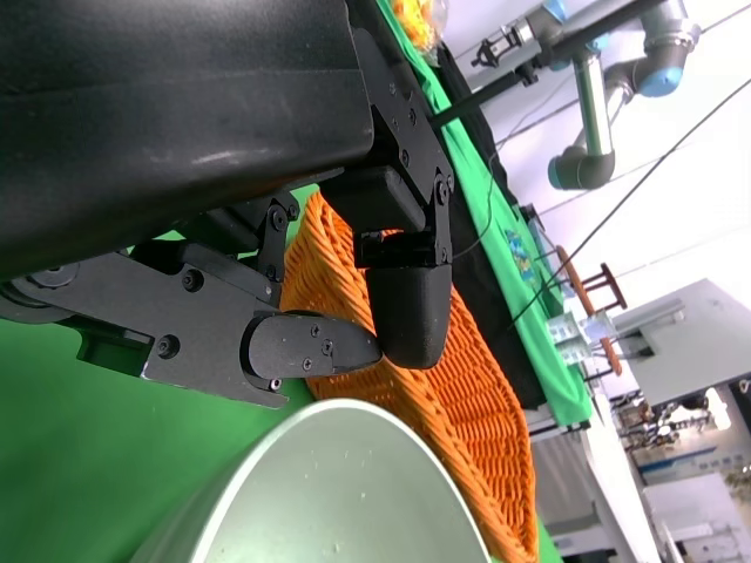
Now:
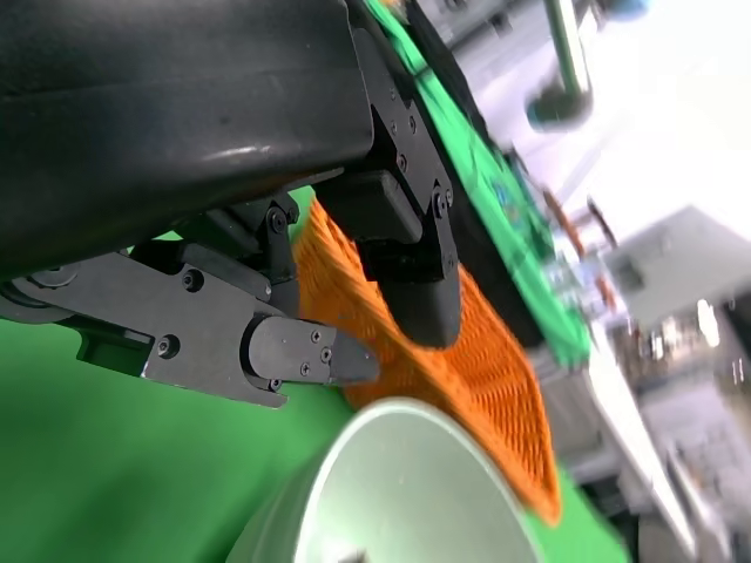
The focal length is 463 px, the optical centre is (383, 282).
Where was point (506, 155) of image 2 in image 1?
[524, 210]
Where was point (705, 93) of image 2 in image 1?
[727, 170]
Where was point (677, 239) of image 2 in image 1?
[691, 312]
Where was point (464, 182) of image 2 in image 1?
[477, 225]
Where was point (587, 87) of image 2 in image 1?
[609, 151]
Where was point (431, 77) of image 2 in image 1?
[454, 120]
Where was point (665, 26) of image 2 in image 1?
[691, 103]
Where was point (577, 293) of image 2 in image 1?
[582, 351]
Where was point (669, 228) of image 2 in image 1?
[683, 299]
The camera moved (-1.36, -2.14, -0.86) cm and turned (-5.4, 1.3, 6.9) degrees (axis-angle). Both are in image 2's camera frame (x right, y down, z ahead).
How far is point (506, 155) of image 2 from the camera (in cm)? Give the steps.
Match in image 1: (524, 210)
Lens distortion: small
With the camera's turn undone = (524, 210) rotated by (5.4, -1.3, -6.9) degrees = (503, 149)
Shift in y = 149 - 155 = -6 px, too small to triangulate
Depth ≈ 155.3 cm
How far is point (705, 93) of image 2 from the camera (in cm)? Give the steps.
Match in image 1: (727, 170)
Lens distortion: small
With the camera's turn undone = (727, 170) rotated by (5.4, -1.3, -6.9) degrees = (703, 84)
Shift in y = 84 - 93 = -9 px, too small to triangulate
Depth ≈ 154.4 cm
